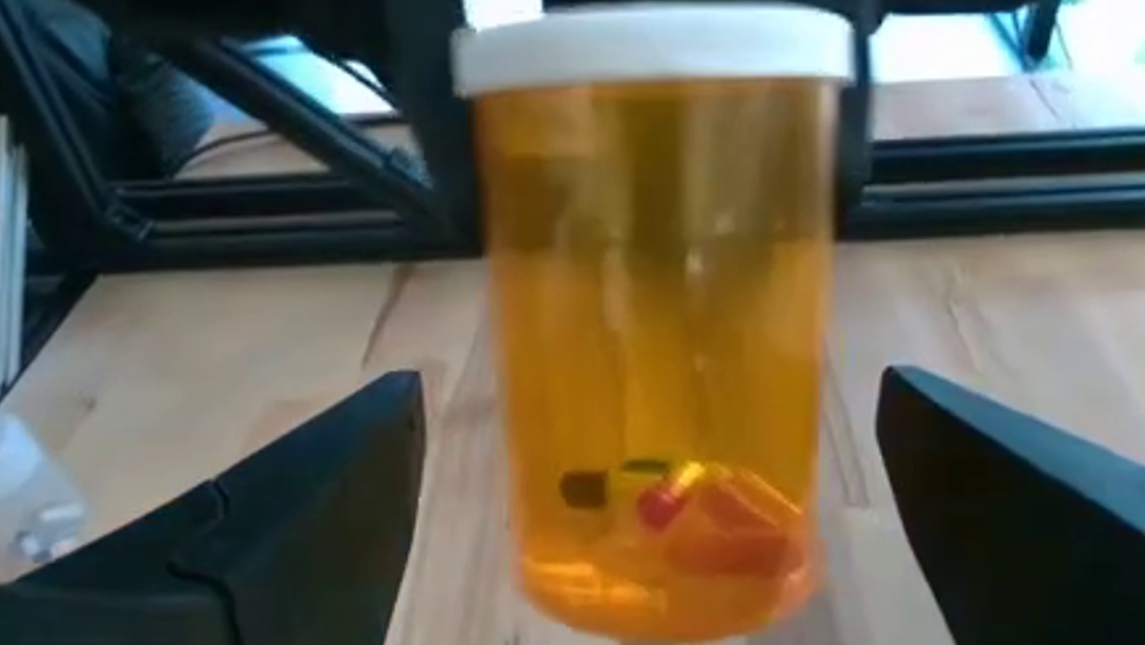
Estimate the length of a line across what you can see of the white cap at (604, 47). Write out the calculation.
Actual size ≈ 4.2 cm
Opposite edges: (457, 54), (849, 37)
Size in the image = √((849 − 457)² + (54 − 37)²) = 392 px
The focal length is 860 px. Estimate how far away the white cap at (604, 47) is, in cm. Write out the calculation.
Depth = focal length × actual size ÷ size in the image = 860 × 4.2 ÷ 392 = 9.2 cm
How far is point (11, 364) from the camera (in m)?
0.44
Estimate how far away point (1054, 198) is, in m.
0.46
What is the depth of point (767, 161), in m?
0.09
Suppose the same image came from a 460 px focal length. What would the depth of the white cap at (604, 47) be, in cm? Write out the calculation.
Depth = focal length × actual size ÷ size in the image = 460 × 4.2 ÷ 392 = 4.9 cm
